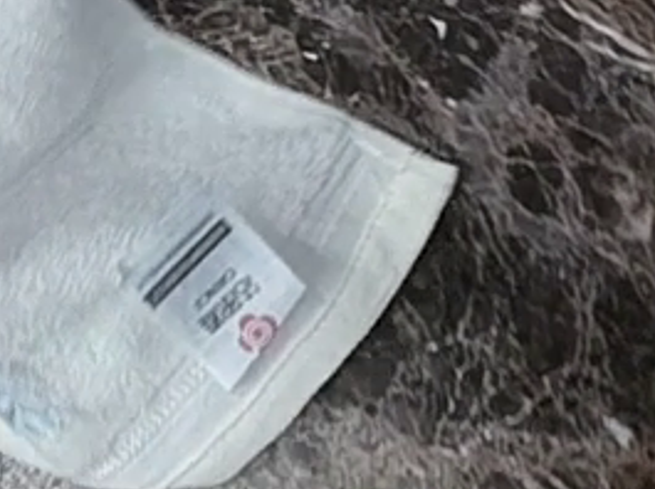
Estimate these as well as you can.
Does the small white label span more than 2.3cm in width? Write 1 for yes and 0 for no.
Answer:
1
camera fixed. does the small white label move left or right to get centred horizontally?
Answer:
right
